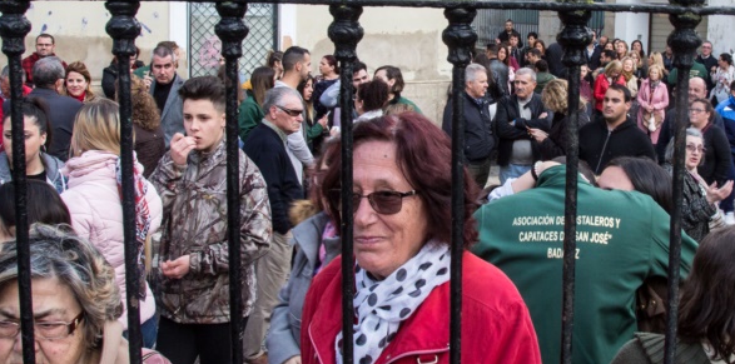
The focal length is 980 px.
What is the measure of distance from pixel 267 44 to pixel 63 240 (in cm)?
1038

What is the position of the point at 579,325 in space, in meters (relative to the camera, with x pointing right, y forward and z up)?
(0.70, 3.20, -0.48)

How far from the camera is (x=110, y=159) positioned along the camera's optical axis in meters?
4.53

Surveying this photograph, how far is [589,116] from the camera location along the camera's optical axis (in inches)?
299

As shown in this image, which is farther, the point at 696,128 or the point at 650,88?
the point at 650,88

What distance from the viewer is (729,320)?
2.40 metres

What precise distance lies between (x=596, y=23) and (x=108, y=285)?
22.3m

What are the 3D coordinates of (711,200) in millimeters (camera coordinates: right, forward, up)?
(2445, 6785, -136)

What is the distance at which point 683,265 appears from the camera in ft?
10.8

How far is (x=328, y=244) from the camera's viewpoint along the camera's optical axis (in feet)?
10.7

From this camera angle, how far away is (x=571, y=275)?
1.77m

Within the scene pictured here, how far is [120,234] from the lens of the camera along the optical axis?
438 centimetres

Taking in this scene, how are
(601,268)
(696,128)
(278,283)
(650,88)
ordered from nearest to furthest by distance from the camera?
1. (601,268)
2. (278,283)
3. (696,128)
4. (650,88)

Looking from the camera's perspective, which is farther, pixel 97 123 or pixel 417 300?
pixel 97 123

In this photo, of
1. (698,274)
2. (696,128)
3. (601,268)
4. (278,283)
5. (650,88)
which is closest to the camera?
(698,274)

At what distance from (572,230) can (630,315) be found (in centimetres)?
162

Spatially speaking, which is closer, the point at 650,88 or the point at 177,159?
the point at 177,159

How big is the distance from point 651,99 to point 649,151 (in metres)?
3.97

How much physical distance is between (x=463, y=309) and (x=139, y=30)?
0.84 metres

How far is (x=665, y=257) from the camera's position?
3.20 meters

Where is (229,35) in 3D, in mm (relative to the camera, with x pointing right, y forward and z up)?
(-235, 1734, 253)

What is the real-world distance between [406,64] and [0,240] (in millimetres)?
10021

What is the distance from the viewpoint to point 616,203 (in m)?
3.22
